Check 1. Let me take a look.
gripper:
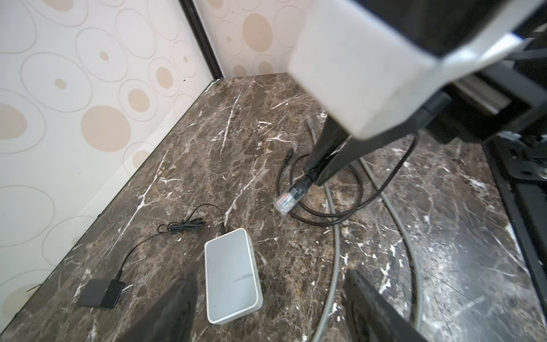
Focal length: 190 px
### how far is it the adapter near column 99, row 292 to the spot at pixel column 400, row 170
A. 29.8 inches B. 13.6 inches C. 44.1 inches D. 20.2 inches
D

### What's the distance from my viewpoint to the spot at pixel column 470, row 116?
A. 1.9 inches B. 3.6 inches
B

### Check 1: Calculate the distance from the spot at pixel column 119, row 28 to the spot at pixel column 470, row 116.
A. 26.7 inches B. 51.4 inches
A

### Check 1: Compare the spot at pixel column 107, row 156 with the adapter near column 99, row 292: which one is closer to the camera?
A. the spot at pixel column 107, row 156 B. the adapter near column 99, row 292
B

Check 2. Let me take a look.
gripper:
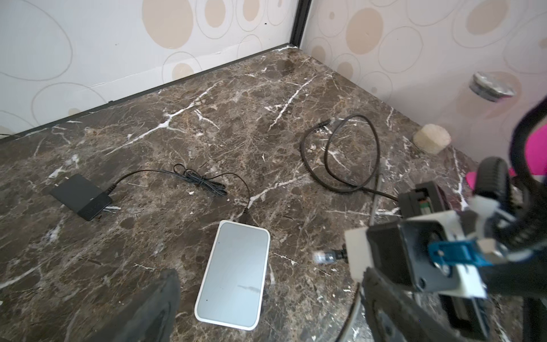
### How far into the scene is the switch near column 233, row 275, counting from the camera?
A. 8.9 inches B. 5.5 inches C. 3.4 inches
A

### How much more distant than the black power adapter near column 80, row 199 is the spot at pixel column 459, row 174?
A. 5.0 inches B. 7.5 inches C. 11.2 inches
B

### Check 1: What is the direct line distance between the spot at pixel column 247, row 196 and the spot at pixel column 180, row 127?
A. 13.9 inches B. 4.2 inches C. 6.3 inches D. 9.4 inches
A

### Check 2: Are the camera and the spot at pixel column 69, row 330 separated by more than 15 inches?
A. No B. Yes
A

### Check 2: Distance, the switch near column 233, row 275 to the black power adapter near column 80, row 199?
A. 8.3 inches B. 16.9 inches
A

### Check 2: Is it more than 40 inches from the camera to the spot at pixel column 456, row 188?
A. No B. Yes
A

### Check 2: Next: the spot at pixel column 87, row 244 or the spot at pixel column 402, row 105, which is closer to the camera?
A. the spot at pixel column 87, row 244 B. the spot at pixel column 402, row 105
A

